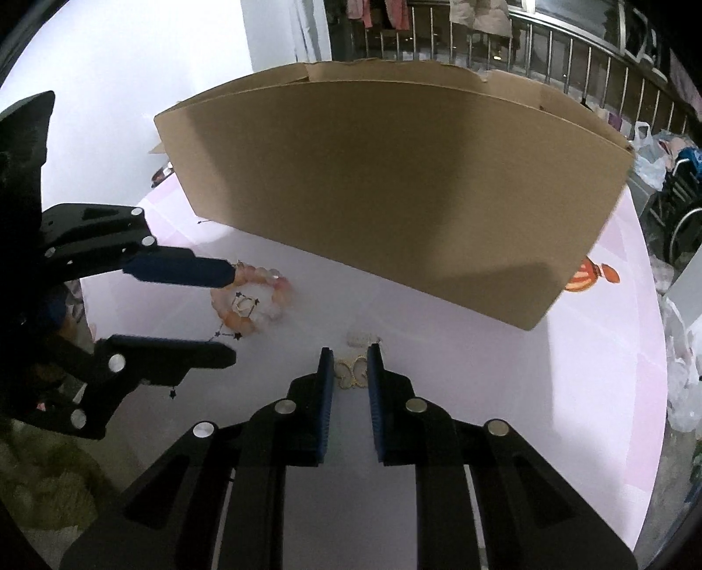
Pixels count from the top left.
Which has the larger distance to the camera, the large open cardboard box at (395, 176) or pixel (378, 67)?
Pixel (378, 67)
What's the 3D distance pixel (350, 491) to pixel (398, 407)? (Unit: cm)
5.5 cm
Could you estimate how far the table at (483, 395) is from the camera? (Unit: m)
0.114 m
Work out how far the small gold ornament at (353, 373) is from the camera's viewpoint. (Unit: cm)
12.8 cm
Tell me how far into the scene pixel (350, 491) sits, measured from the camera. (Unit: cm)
9.5 cm
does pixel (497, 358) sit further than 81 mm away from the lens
Yes
